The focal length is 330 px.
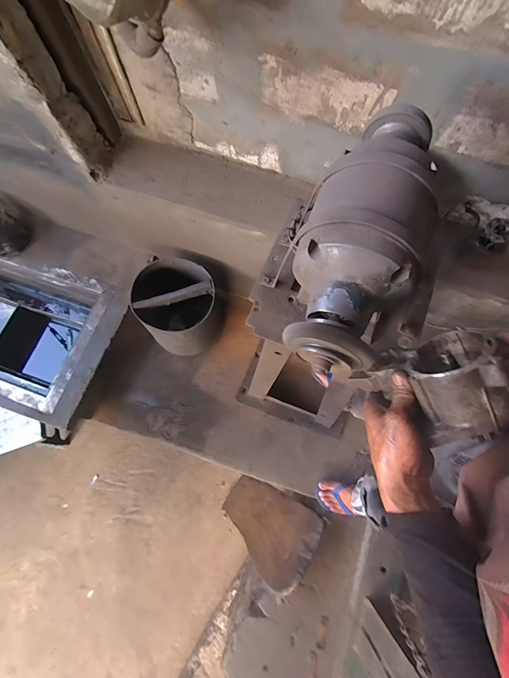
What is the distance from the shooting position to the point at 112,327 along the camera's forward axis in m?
1.34

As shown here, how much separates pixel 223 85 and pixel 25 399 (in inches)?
49.52

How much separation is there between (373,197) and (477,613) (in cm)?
42.0

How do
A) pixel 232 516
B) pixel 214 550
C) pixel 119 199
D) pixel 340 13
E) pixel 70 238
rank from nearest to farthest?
pixel 340 13 → pixel 119 199 → pixel 70 238 → pixel 232 516 → pixel 214 550

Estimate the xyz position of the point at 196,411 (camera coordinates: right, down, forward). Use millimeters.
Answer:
(-236, 296, 1336)

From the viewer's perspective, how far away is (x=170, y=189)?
1010mm

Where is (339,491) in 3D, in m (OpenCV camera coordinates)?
(0.311, 0.560, 1.188)

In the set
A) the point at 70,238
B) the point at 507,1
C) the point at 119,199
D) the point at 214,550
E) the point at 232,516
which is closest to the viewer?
the point at 507,1

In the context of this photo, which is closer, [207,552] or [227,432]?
[227,432]

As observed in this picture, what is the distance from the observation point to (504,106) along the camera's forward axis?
2.108 ft

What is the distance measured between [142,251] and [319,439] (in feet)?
3.52

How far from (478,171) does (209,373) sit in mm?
1100

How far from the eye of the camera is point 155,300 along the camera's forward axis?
3.837 feet

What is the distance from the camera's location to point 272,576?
1.16 meters

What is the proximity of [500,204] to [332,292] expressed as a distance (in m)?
0.77

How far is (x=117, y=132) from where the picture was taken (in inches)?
40.30

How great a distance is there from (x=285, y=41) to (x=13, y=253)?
1.33 m

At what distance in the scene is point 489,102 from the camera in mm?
645

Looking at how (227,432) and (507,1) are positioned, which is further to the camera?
(227,432)

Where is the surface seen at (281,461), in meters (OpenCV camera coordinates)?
(0.109, 0.488, 1.293)

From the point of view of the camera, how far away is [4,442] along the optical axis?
69.69 inches

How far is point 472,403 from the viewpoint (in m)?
0.33

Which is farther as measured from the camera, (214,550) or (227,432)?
(214,550)
